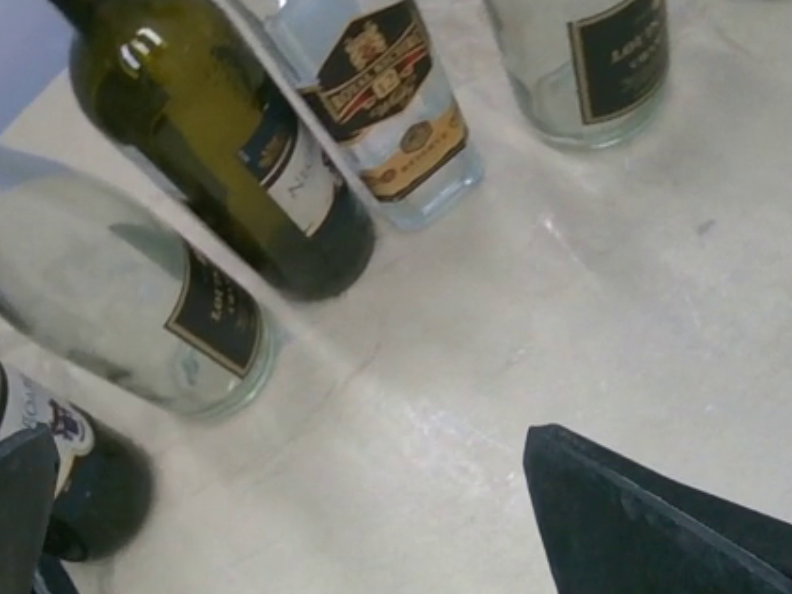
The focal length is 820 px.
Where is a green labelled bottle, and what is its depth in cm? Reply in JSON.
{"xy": [179, 94], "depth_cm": 32.5}
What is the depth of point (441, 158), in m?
0.43
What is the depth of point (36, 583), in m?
0.47
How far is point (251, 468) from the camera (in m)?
0.45
